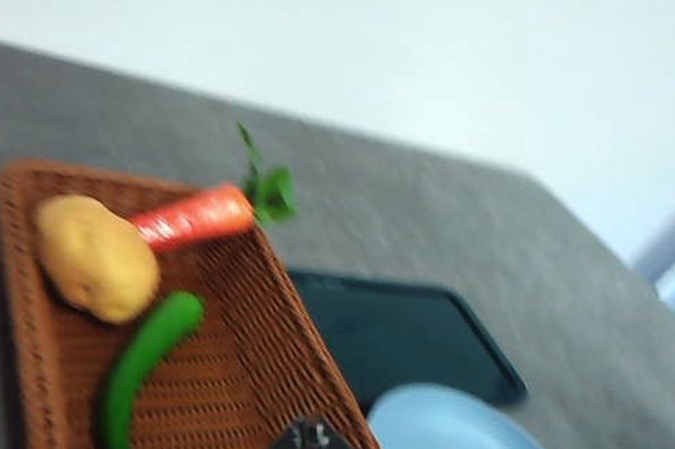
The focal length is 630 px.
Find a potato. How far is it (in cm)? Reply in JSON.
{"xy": [95, 256], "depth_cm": 39.2}
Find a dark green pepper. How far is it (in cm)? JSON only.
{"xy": [177, 318], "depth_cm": 42.2}
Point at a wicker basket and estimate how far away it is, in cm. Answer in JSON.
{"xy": [258, 368], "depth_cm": 45.4}
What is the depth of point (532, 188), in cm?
115.9
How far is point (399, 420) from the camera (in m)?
0.496
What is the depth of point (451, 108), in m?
1.013
